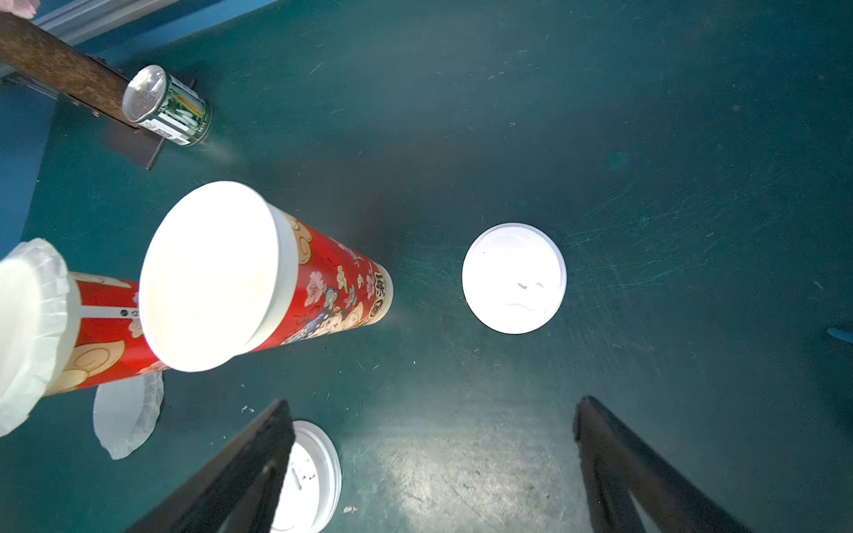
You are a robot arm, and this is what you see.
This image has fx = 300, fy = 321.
Using the gripper's own axes, the move from the fingertips to the cup at x=247, y=282 is 3 in left, 0 in up and 2 in forward.
The estimated depth of the white lid at x=513, y=267 from the camera is 10 in.
Compared with the fingertips, the white lid at x=513, y=267 sits off to the side by 3 in right.
